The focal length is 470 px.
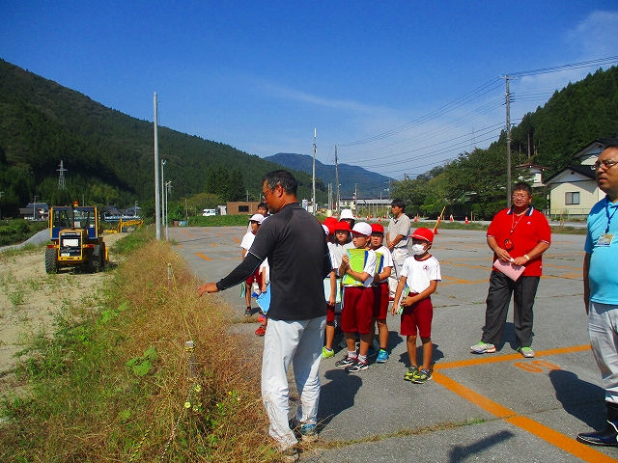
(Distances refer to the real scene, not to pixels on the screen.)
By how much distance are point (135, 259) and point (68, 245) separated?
7.48 feet

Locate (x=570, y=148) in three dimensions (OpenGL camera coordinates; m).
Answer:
(36.76, 11.75, -65.44)

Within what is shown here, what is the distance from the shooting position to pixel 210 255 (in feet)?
68.9

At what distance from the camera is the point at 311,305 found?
328cm

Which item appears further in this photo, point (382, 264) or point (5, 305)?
point (5, 305)

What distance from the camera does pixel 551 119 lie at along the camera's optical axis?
76375 millimetres

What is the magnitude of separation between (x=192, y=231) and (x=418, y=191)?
4125 cm

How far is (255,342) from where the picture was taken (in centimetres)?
584

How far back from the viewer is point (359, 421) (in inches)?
152

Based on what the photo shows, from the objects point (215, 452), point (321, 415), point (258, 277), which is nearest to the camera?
point (215, 452)

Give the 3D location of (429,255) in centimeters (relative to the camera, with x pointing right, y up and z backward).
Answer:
(130, -26, -502)

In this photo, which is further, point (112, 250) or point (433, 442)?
point (112, 250)

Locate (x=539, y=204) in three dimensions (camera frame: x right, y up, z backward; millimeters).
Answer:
(24159, 2887, -48781)

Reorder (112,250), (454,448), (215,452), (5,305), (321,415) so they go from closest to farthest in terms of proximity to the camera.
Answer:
(215,452) → (454,448) → (321,415) → (5,305) → (112,250)

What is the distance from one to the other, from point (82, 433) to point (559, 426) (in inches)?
142

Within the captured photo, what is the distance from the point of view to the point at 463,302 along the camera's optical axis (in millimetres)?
8844

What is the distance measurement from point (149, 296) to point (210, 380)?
4.36m

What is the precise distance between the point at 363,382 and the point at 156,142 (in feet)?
73.0

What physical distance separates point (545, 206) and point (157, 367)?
174 feet

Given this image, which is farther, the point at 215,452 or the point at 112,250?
the point at 112,250

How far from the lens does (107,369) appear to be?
14.9 ft

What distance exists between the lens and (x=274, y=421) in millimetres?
3164

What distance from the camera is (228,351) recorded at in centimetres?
424
